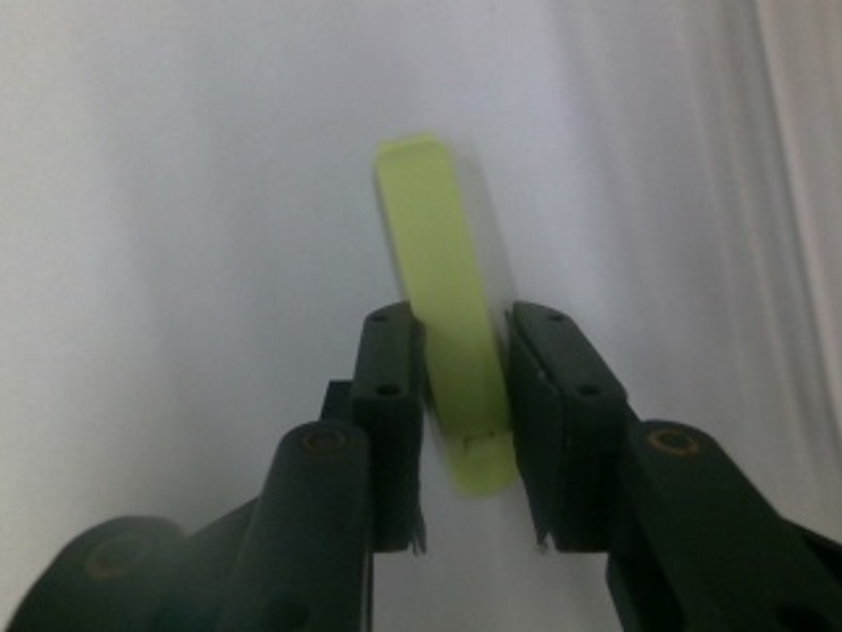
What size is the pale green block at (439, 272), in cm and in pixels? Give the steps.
Physical span ≈ 6.5 cm
Opposite edges: (404, 140), (497, 489)
Span in pixels = sqrt((497 - 404)^2 + (489 - 140)^2) = 361 px
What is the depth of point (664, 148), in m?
0.108
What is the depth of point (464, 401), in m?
0.092
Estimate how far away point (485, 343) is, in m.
0.091
